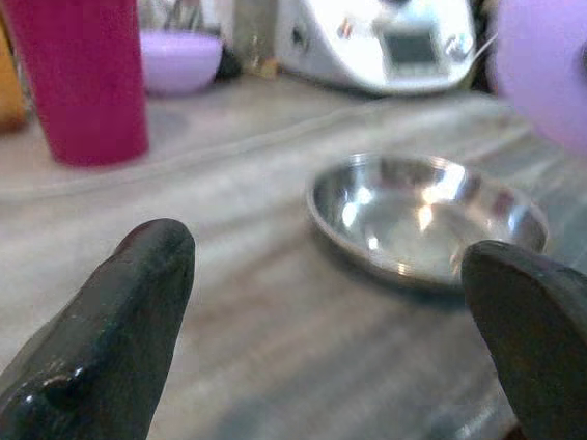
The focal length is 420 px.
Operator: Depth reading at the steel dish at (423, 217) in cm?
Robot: Looks like 30.0 centimeters.
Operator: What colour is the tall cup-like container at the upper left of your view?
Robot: Dark pink or magenta
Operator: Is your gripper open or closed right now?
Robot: Your gripper is open, with its two fingers spread wide apart.
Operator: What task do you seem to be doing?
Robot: Possibly picking up or moving the metal dish
